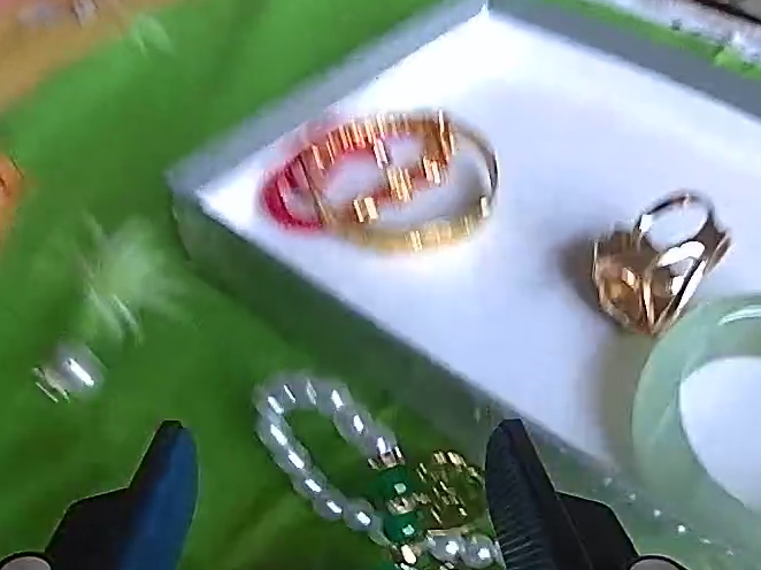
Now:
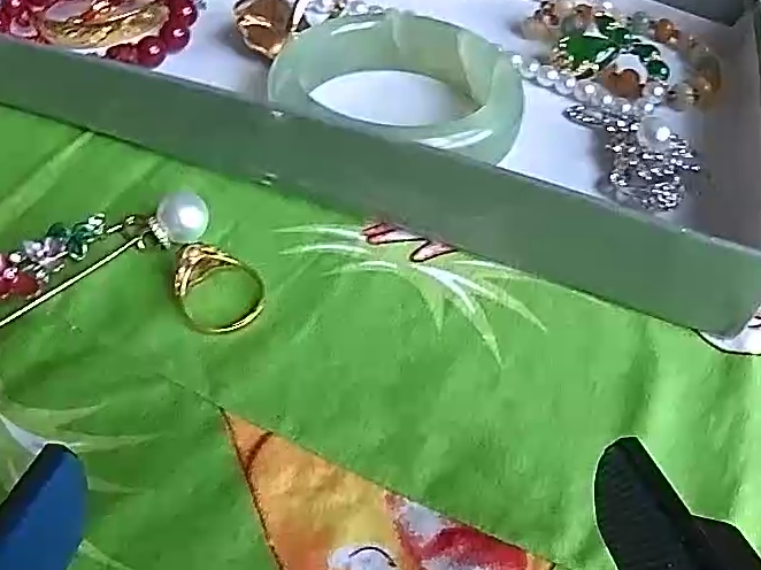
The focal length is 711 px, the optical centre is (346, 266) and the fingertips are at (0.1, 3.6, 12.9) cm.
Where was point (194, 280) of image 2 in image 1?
out of view
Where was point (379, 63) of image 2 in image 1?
[748, 350]
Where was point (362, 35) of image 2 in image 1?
[747, 325]
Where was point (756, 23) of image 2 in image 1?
out of view
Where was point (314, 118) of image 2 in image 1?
[697, 508]
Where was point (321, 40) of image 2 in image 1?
[703, 333]
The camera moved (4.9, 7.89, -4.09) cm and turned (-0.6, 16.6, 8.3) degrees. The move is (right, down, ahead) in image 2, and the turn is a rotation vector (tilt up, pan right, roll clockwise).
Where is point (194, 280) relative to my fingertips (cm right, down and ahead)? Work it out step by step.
Match in image 1: out of view, so can't triangulate
Depth by eye ≈ 17.5 cm
Right of the camera = (x − centre x) × depth / focal length = (194 − 346) × 17.5 / 711 = -3.7 cm
Down from the camera = (y − centre y) × depth / focal length = (280 − 266) × 17.5 / 711 = 0.3 cm
From the fingertips = (right, down, depth) − fingertips = (-3.7, 0.3, 17.5) − (0.1, 3.6, 12.9) = (-3.8, -3.3, 4.6) cm
Would the fingertips close on that exact spot? no
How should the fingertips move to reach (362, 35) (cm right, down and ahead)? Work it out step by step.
Match in image 1: (747, 325)
Lens distortion: large, but it has little effect on this depth
Corrected for the turn = (747, 325) rotated by (0.6, -16.6, -8.3) degrees = (511, 273)
Disparity in y = 273 − 35 = 238 px
Pixels from centre = 273 − 266 = 7 px
Depth = (focal length × move down − pixels from centre × move ahead) / disparity = (711 × 7.89 − 7 × (-4.09)) / 238 = (5609.79 − (-28.63)) / 238 = 5638.42 / 238 = 23.7 cm
Right of the camera ≈ 0.5 cm
Down from the camera ≈ -8.0 cm
From the fingertips = (right, down, depth) − fingertips = (0.5, -8.0, 23.7) − (0.1, 3.6, 12.9) = (0.4, -11.6, 10.8) cm
Would the fingertips close on that exact spot? no
